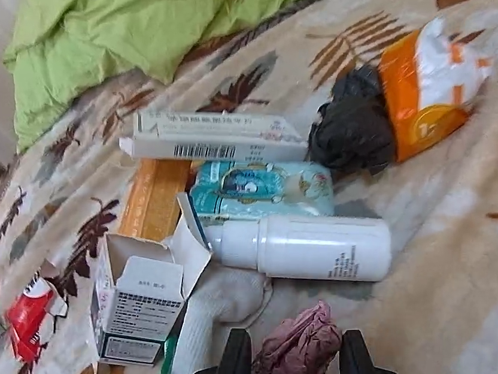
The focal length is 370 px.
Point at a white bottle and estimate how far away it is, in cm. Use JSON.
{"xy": [304, 245], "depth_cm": 16.2}
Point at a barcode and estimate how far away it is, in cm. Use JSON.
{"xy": [205, 152], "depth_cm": 20.7}
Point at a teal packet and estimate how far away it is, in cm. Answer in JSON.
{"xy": [263, 189], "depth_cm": 20.4}
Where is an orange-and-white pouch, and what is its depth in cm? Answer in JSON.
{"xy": [430, 95], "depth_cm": 17.1}
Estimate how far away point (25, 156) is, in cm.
59.8
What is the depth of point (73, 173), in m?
0.429
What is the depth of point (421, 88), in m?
0.173
